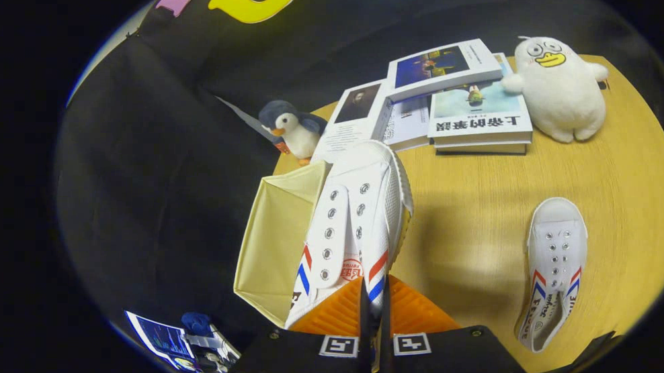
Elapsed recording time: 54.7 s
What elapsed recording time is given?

The elapsed recording time given is 54.7 s.

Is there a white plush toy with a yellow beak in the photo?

Yes, a white plush toy with a yellow beak is in the photo.

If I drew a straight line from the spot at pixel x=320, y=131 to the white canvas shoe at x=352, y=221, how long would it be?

About 47.3cm.

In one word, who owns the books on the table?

Unknown

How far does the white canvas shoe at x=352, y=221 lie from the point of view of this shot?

About 14.7cm.

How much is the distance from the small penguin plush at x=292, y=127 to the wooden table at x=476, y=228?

About 48.6cm.

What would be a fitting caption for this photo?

A gripper holds a white sneaker near a cream box on a wooden table with books and plush toys.

